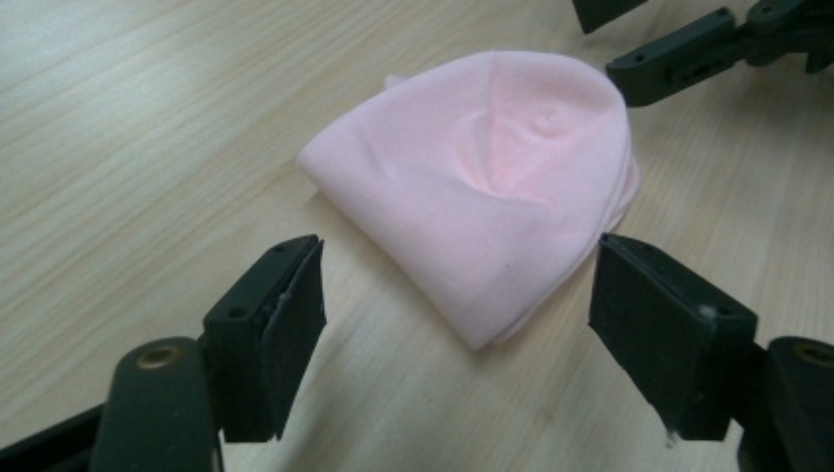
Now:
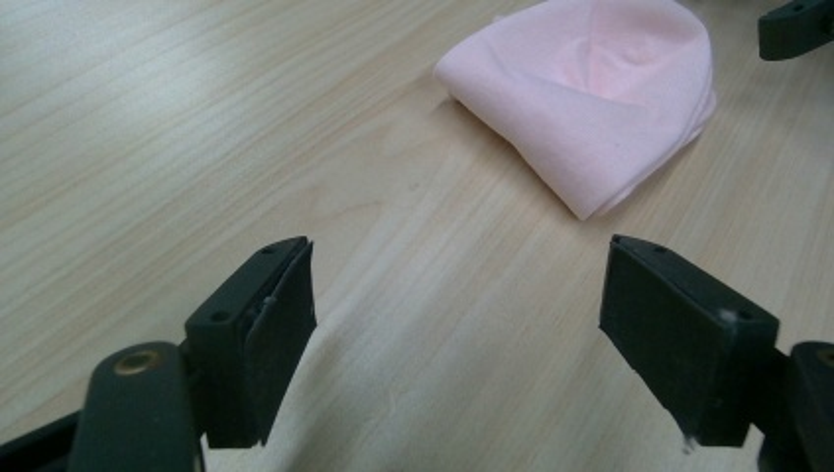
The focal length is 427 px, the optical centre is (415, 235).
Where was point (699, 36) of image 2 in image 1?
[614, 105]
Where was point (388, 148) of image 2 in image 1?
[248, 257]
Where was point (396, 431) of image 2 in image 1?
out of view
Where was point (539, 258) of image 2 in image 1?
[421, 400]
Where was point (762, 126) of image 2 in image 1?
[696, 195]
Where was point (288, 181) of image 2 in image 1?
[116, 314]
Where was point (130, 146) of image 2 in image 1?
out of view
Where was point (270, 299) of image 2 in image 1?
on the gripper
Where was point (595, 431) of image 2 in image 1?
out of view
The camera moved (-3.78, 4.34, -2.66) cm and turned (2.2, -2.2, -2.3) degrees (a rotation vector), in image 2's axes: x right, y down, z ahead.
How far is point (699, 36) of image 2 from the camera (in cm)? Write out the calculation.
In image 1: (614, 105)
Lens distortion: small
Corrected for the turn = (614, 105) rotated by (-2.2, 2.2, 2.3) degrees = (637, 129)
Parallax in y = 129 - 36 = 93 px
Pixels from centre = 129 - 235 = -106 px
Depth = (focal length * move down - pixels from centre * move ahead) / parallax = (427 * 4.34 - (-106) * (-2.66)) / 93 = (1853.18 - 281.96) / 93 = 1571.22 / 93 = 16.9 cm
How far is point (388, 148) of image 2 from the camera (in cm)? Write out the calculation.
In image 1: (248, 257)
Lens distortion: small
Corrected for the turn = (248, 257) rotated by (-2.2, 2.2, 2.3) degrees = (265, 267)
Parallax in x = 265 - 388 = -123 px
Pixels from centre = 265 - 415 = -150 px
Depth = (focal length * move right - pixels from centre * move ahead) / parallax = (427 * (-3.78) - (-150) * (-2.66)) / (-123) = (-1614.06 - 399) / (-123) = -2013.06 / (-123) = 16.4 cm
